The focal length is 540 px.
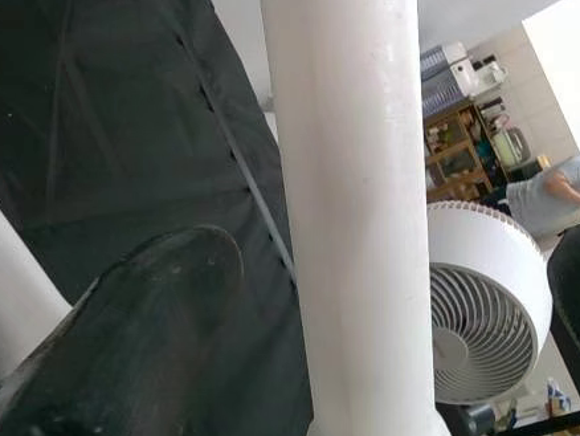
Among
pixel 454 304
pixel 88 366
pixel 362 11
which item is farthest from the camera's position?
pixel 454 304

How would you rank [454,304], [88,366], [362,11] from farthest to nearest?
[454,304] → [362,11] → [88,366]

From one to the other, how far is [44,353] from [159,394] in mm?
15

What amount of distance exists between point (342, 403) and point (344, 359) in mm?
12

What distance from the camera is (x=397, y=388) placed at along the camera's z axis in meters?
0.116

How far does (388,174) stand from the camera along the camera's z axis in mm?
105

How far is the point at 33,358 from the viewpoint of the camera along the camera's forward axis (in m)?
0.064

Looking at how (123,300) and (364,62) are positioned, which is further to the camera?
(364,62)

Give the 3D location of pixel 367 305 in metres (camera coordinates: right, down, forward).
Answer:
(0.016, 0.018, 0.110)

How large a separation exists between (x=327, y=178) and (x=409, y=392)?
0.052 meters

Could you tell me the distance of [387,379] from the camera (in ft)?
0.376

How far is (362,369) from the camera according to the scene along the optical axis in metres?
0.114

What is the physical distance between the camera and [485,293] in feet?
2.443

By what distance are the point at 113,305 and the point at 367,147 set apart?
0.055 metres

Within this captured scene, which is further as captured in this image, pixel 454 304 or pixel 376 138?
pixel 454 304

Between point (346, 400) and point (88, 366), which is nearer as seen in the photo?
point (88, 366)

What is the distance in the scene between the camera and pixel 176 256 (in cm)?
8.1

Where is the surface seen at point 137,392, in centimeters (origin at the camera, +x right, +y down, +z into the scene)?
(-1.8, 2.1, 6.6)

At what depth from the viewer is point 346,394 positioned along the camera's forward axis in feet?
0.386

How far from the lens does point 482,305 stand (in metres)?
0.755

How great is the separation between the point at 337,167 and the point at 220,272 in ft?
0.098

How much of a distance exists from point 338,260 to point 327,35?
0.044 metres

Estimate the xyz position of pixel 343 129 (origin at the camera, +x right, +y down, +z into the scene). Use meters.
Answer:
(0.010, -0.017, 0.102)
